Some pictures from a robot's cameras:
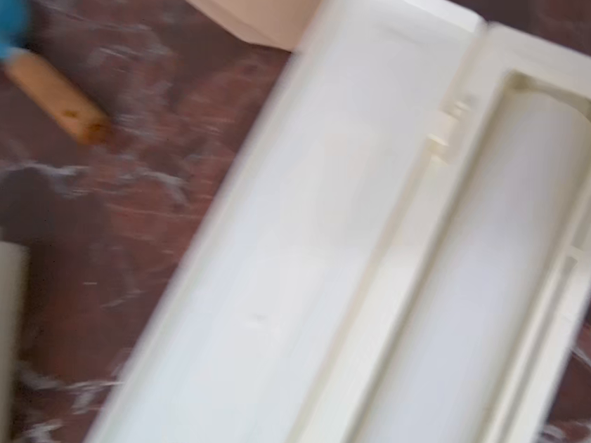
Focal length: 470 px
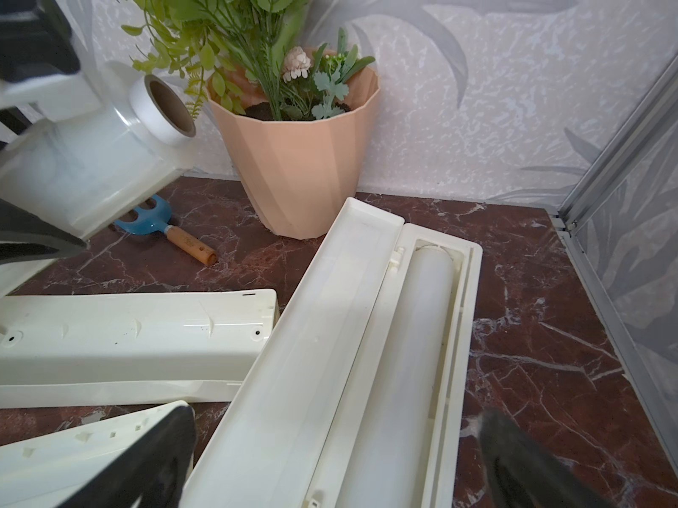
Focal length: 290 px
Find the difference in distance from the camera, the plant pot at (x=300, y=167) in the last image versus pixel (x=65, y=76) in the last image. 184 millimetres
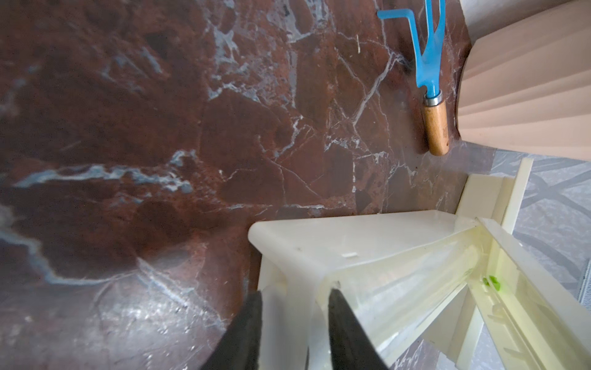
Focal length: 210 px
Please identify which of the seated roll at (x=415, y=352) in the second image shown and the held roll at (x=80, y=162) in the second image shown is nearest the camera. The held roll
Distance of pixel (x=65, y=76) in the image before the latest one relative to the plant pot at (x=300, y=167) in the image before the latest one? 202 millimetres
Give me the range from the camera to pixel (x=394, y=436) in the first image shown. 208 millimetres
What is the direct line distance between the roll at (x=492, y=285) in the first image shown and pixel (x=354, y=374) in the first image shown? 71 millimetres
